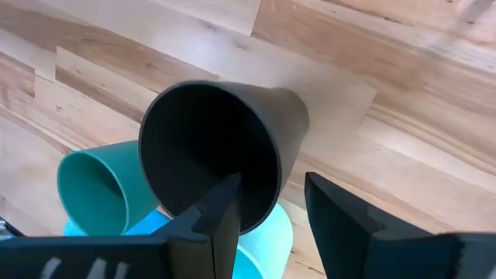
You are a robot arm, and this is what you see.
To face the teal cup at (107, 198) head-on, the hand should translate 15.3 centimetres left and 8.3 centimetres down.
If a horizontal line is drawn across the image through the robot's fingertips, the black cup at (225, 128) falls above it.
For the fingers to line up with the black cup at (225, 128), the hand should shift 3.3 centimetres left.
